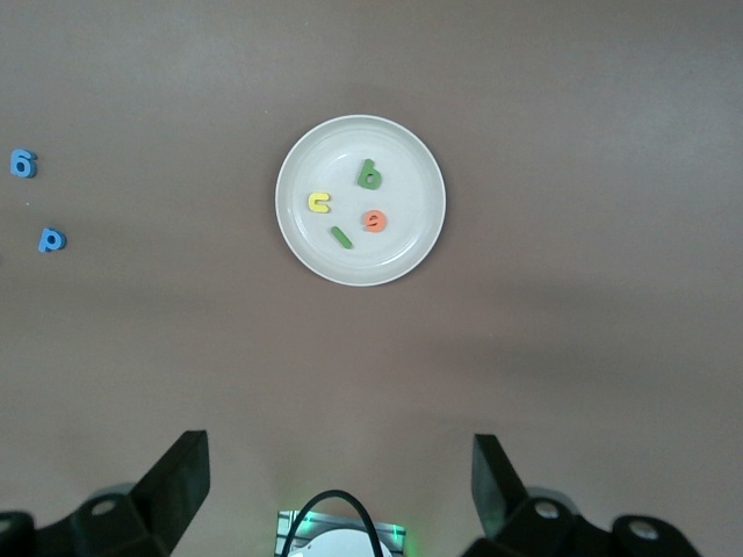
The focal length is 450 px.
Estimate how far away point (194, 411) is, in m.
0.636
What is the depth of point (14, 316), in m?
0.607
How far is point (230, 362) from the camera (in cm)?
61.4
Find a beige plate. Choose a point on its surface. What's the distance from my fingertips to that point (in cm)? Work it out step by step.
Where the fingertips would meet: at (344, 443), depth ≈ 16.4 cm
Beige plate: at (406, 254), depth ≈ 55.2 cm
Ahead = object depth − fingertip depth = 55.2 − 16.4 = 38.8 cm
Right of the fingertips ≈ 5.0 cm
Down from the fingertips ≈ -9.1 cm
Straight-line distance = √(ahead² + right² + down²) = √(38.8² + 5.0² + (-9.1)²) = 40.2 cm
